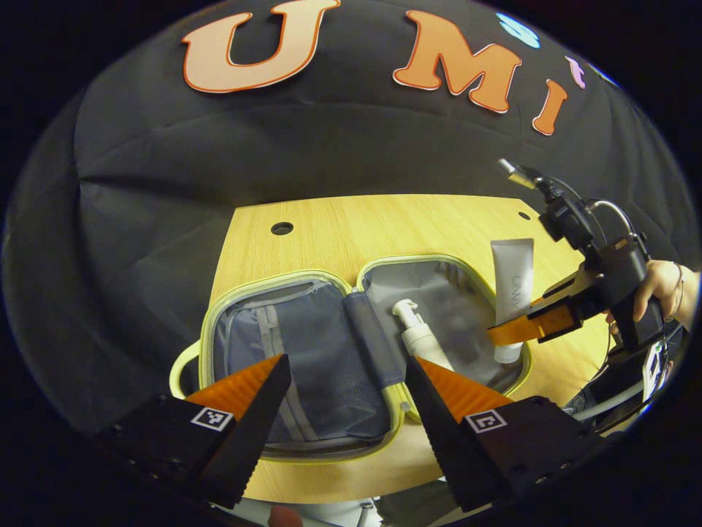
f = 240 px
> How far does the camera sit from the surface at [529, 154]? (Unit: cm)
49.0 cm
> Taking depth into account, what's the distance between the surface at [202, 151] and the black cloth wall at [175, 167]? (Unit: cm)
9.1 cm
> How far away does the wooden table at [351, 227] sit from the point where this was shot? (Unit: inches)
24.5 in
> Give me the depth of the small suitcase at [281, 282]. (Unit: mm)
368 mm
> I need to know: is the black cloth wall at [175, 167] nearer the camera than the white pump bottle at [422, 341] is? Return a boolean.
false
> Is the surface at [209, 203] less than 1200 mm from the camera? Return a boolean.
true
